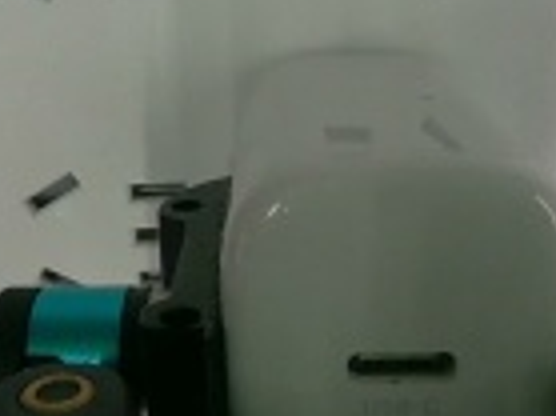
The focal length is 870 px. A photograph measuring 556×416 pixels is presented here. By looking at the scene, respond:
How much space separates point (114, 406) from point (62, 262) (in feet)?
0.17

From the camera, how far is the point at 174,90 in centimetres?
11.1

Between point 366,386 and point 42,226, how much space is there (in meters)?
0.06

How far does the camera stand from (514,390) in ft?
0.25

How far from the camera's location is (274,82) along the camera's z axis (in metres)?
0.11

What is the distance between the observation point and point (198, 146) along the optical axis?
0.373 ft

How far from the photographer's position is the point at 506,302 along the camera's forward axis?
0.242ft

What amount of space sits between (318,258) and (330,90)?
27 mm

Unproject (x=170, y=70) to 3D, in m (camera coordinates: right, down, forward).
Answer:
(-0.014, -0.018, 0.111)

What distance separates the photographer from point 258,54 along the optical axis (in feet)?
0.36

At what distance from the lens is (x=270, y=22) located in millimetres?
108

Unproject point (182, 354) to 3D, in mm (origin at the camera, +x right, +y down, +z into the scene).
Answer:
(-9, 13, 78)

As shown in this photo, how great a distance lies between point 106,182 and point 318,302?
51mm

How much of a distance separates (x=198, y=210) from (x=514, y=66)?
0.04 metres

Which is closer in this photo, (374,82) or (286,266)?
(286,266)

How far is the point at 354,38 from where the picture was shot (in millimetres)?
109

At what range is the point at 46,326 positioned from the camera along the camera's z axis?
3.38 inches

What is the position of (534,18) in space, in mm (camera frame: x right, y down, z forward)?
(32, -24, 109)
